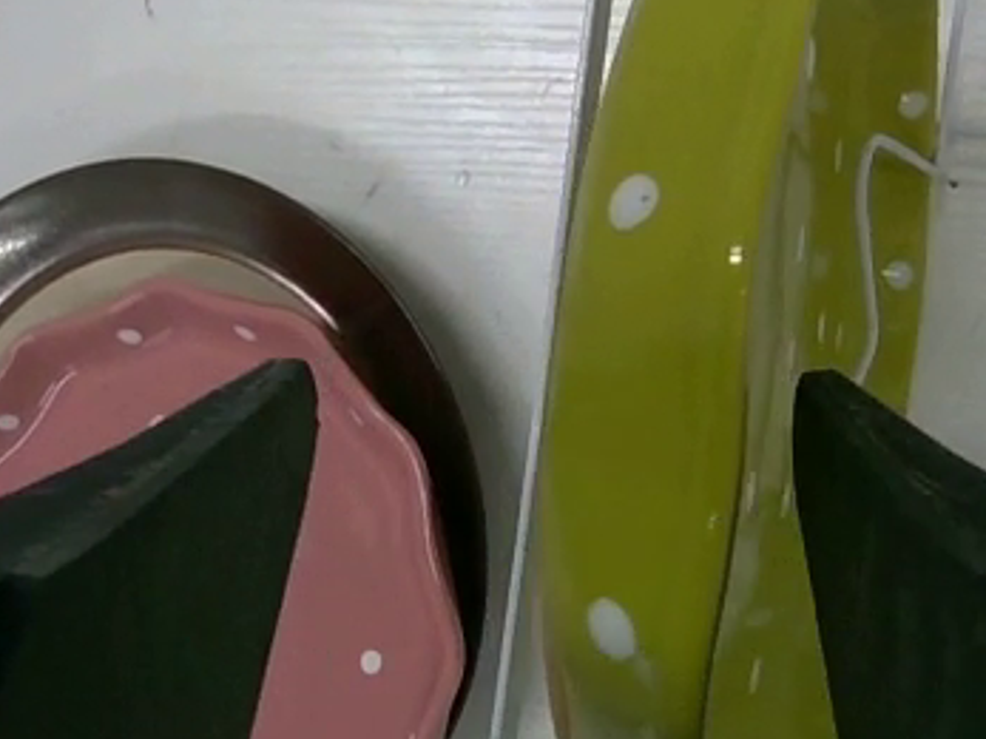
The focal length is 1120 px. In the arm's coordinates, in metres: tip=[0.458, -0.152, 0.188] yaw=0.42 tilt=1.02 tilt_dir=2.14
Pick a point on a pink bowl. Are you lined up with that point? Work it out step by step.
Pink bowl: pixel (362, 672)
Where the gripper would land, going straight down: (704, 390)
Offset right in the picture ≈ -0.087 m
Offset up in the picture ≈ -0.075 m
Picture right, in the arm's axes = (cos(yaw), sin(yaw)) = (cos(0.42), sin(0.42)) = (0.913, 0.408)
Picture up, in the arm's axes = (-sin(yaw), cos(yaw)) = (-0.408, 0.913)
Move = offset right × picture right + offset up × picture up = -0.087 × (0.913, 0.408) + (-0.075) × (-0.408, 0.913) = (-0.049, -0.104) m
New position = tip + move = (0.458, -0.152) + (-0.049, -0.104) = (0.409, -0.256) m
Distance to move = √((-0.049)² + (-0.104)²) = 0.115 m
Lined up (within 0.02 m)? 0.115 ≥ 0.02, so no
